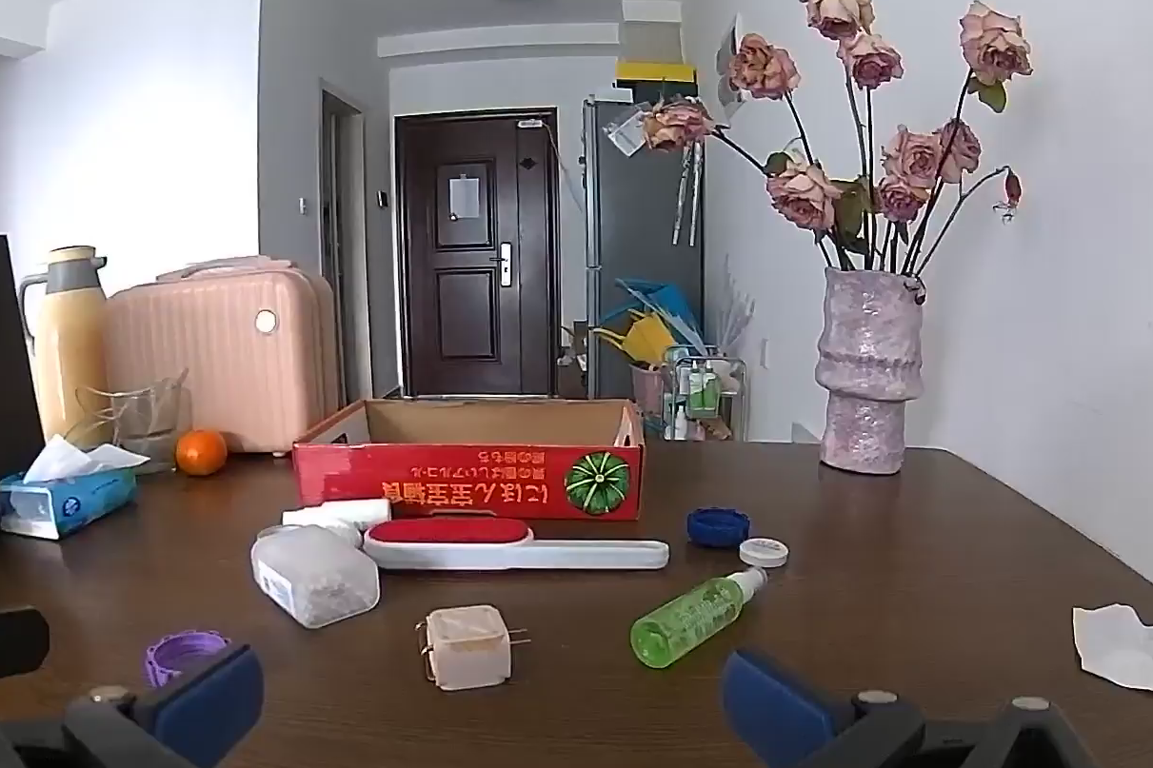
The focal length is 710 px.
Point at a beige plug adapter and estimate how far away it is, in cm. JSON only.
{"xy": [467, 647], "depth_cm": 38.1}
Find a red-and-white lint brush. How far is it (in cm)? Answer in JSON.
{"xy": [513, 545], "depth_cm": 52.5}
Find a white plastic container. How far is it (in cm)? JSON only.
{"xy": [315, 580], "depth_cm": 45.2}
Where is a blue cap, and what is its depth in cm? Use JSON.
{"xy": [718, 528], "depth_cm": 56.2}
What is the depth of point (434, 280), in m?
5.014
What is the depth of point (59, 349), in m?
0.851
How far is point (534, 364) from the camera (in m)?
5.119
